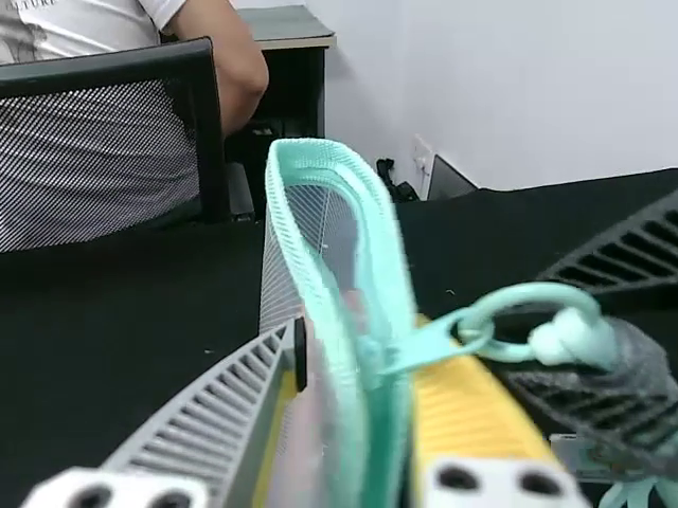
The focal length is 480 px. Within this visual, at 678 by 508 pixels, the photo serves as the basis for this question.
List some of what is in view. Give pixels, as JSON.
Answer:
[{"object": "mesh chair", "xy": [107, 139]}, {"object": "pouch", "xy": [328, 233]}]

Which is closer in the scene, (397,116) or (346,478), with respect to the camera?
(346,478)

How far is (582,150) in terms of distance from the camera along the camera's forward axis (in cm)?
113.6

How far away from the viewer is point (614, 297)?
0.334 feet

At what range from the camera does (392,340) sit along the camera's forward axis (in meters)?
0.113

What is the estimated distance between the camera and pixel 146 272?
445mm

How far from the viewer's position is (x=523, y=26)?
4.046 ft

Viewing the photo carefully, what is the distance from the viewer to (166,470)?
79mm

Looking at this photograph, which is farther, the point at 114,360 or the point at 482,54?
the point at 482,54

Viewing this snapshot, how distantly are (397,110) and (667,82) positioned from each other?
124.6 centimetres

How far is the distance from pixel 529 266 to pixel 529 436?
406 mm

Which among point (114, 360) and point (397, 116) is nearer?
point (114, 360)

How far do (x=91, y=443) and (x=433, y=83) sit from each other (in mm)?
1675

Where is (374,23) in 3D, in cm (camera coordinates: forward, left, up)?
(188.8, -18.3, 87.6)

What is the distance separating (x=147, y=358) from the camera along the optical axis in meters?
0.362

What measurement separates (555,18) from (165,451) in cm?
131.0

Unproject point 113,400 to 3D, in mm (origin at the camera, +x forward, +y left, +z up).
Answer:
(332, 146, -105)

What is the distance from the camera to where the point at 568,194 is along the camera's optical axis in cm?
57.2
